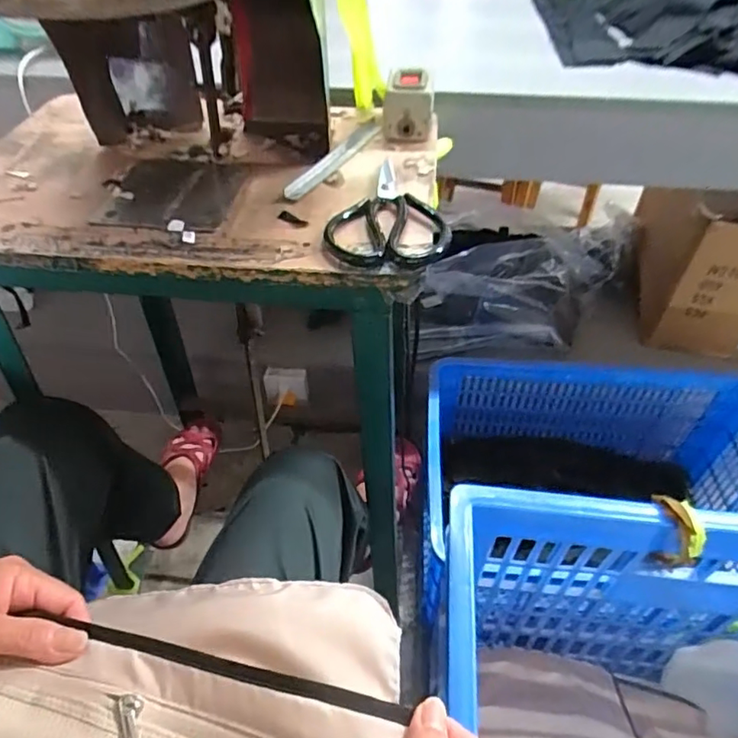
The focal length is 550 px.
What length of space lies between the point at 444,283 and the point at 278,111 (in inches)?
21.53

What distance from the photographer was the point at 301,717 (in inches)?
11.46

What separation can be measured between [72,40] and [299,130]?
0.778 ft

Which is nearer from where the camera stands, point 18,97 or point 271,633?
point 271,633

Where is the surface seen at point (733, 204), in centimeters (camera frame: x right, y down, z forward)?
(61.0, -27.4, 93.6)

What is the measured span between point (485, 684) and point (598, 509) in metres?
0.39

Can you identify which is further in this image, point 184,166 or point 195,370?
point 195,370

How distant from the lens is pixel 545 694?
2.606 feet

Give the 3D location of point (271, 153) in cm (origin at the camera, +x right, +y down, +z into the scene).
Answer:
(-10.6, -23.3, 60.2)

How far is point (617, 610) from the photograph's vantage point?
0.75 metres

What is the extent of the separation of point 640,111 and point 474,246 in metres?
0.38

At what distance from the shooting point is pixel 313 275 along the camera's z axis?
1.480 ft

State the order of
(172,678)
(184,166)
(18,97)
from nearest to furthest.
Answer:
(172,678)
(184,166)
(18,97)

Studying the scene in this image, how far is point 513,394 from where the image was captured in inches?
41.20

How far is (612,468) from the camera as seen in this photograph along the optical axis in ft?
3.92

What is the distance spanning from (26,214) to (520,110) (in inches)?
23.68

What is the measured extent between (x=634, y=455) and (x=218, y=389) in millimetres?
886

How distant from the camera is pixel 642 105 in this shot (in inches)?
29.32

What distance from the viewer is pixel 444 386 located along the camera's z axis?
1028mm

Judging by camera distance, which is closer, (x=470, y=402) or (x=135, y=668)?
(x=135, y=668)

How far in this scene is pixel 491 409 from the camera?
42.38 inches

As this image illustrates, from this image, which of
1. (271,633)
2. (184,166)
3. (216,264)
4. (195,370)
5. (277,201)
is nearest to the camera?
(271,633)

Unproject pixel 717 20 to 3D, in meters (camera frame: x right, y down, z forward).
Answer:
(0.505, -0.505, 0.821)
